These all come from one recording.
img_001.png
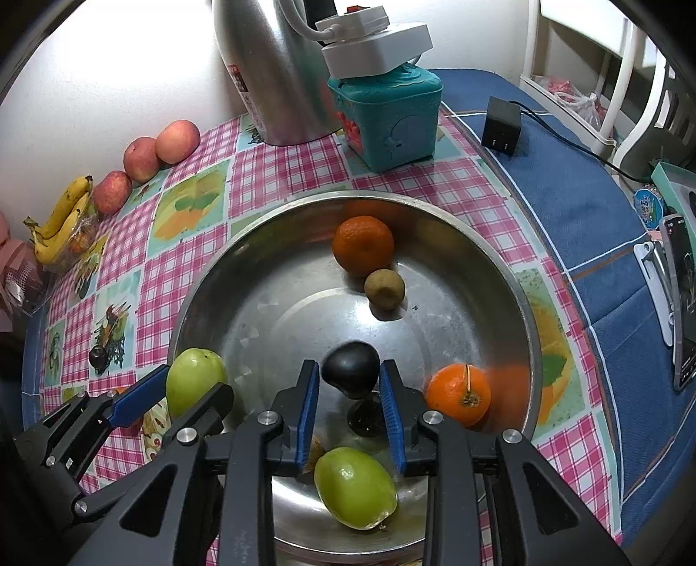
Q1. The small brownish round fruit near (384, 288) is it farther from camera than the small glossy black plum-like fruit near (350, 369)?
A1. Yes.

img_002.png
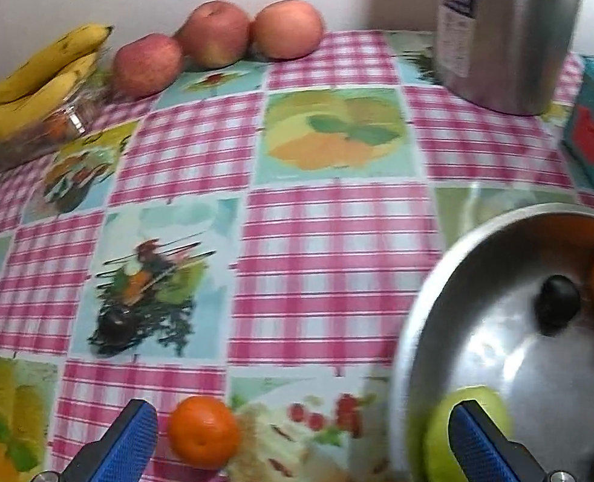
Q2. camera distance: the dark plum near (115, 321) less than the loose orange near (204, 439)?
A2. No.

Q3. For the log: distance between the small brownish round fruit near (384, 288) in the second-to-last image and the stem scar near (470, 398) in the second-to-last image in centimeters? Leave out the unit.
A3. 7.9

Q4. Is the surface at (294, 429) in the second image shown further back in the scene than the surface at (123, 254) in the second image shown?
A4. No.

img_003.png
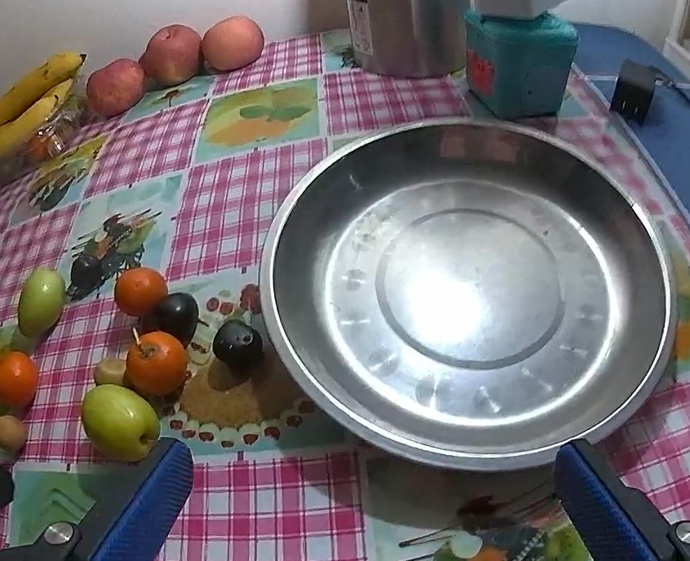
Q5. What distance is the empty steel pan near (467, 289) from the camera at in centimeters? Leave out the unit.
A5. 24.3

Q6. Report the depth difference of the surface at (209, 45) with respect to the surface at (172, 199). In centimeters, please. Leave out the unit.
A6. 10.3

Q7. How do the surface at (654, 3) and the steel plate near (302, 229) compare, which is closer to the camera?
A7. steel plate near (302, 229)

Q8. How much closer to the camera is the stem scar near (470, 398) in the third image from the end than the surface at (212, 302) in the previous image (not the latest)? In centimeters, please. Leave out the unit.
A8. 9.9

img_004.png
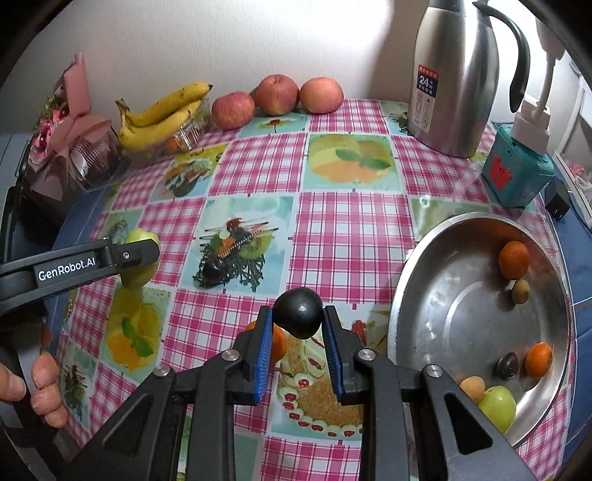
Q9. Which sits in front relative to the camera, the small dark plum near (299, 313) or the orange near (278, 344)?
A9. small dark plum

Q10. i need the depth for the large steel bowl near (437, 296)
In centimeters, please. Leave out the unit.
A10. 17.4

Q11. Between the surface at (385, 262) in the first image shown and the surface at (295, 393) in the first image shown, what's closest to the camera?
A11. surface at (295, 393) in the first image shown

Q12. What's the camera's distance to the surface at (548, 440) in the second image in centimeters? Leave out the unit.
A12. 14.1

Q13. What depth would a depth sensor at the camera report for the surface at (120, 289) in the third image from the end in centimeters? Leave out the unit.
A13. 23.5

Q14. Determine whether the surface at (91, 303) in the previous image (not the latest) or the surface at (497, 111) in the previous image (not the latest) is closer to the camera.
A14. surface at (91, 303) in the previous image (not the latest)

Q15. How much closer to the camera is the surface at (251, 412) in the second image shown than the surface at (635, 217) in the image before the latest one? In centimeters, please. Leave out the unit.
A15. 4.2

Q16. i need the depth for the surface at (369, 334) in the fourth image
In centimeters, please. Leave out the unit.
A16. 17.4

